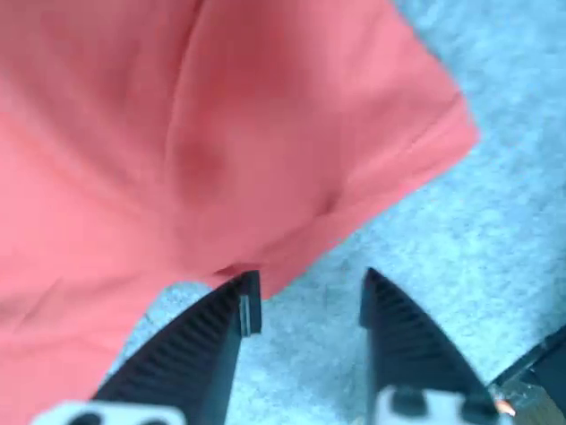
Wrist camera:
What's the distance from my viewpoint to the spot at pixel [132, 311]? I need it in centimeters.
18.5
What's the distance from my viewpoint to the spot at pixel [447, 11]? I need it in centimeters.
12.8
What's the distance from my viewpoint to the spot at pixel [535, 223]? I need it in centimeters.
17.5
What's the distance from my viewpoint to the spot at pixel [21, 68]? I need it in centimeters.
12.6
